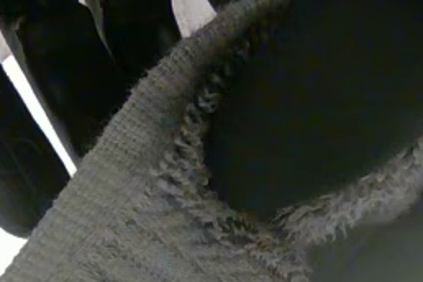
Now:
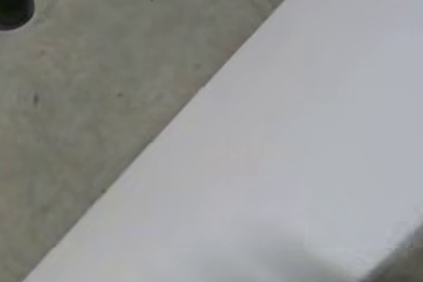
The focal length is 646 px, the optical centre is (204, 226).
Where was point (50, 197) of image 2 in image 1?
out of view
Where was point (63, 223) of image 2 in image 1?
out of view
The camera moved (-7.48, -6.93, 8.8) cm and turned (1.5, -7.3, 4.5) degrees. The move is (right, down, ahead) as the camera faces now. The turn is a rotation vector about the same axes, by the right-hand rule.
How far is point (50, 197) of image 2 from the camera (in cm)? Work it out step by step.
In image 1: out of view, so can't triangulate
Estimated depth ≈ 57.0 cm
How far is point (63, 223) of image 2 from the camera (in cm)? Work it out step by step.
In image 1: out of view, so can't triangulate
Estimated depth ≈ 58.1 cm
